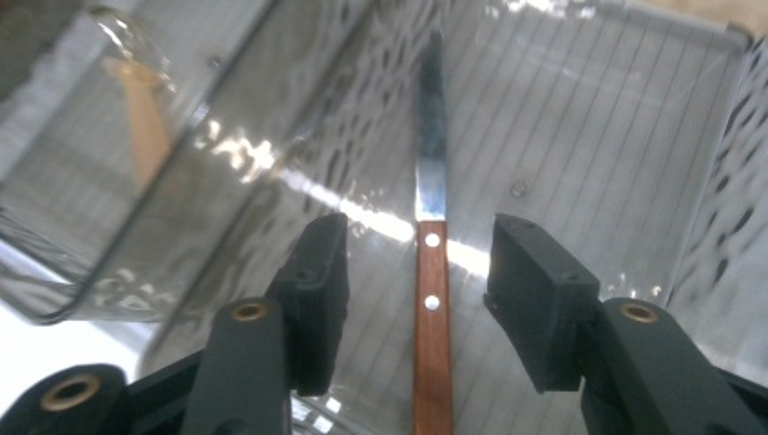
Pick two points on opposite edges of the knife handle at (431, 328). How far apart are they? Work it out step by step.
Real size ~ 1.3 cm
Opposite edges: (415, 328), (448, 328)
Apparent size = 448 - 415 = 33 px
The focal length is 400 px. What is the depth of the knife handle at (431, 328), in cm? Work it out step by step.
Depth = focal length * real size / apparent size = 400 * 1.3 / 33 = 15.8 cm
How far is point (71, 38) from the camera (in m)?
0.224
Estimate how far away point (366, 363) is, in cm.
17.3
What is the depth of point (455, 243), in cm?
18.1
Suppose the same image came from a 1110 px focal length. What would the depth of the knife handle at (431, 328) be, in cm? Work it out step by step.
Depth = focal length * real size / apparent size = 1110 * 1.3 / 33 = 43.7 cm
